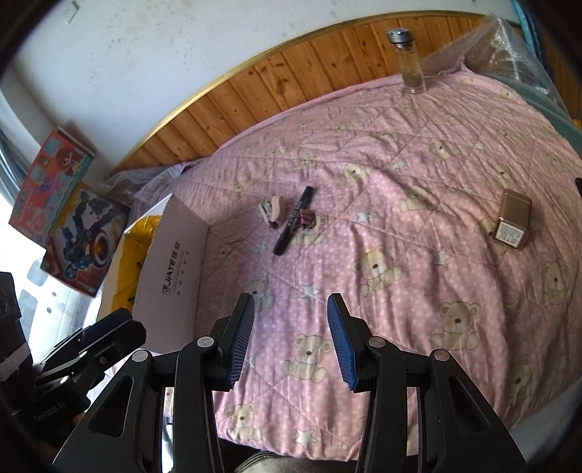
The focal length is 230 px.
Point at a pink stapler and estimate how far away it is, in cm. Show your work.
Pixel: (271, 211)
Edges: (263, 218), (284, 207)
Apparent size = sqrt((284 - 263)**2 + (218 - 207)**2) = 24 px
Real size ~ 4.1 cm
Depth = focal length * real size / apparent size = 230 * 4.1 / 24 = 39.3 cm
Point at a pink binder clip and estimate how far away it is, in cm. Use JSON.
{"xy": [307, 220], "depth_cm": 34.8}
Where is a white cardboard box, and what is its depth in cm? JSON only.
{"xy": [175, 262], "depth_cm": 35.4}
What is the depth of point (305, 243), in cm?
33.5
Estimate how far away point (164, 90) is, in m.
0.55
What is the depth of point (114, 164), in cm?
78.4
